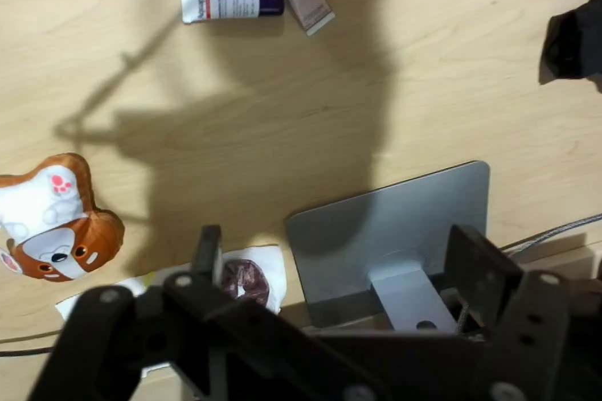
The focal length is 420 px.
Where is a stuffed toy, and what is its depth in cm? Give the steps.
Location: (48, 221)
Endpoints: (20, 174), (79, 277)
Apparent size = sqrt((79 - 20)**2 + (277 - 174)**2) = 119 px
Real size ~ 11.3 cm
Distance from the camera = focal length * real size / apparent size = 420 * 11.3 / 119 = 39.9 cm
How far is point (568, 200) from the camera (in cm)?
53.6
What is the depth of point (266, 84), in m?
0.40
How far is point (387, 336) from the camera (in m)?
0.10
